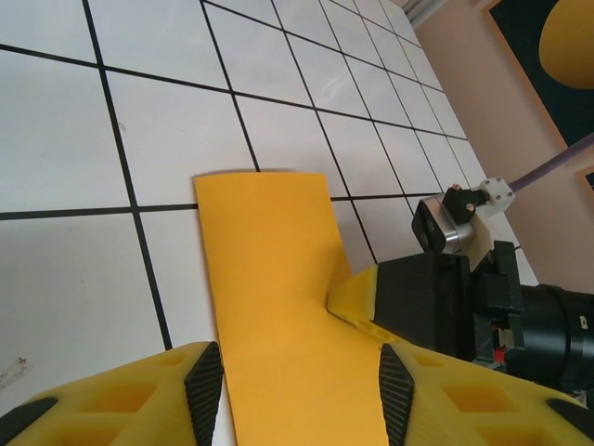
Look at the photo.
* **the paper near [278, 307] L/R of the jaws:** left
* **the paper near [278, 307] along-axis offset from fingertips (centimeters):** 12.1
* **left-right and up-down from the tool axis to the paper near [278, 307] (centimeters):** left: 1.3, down: 8.1
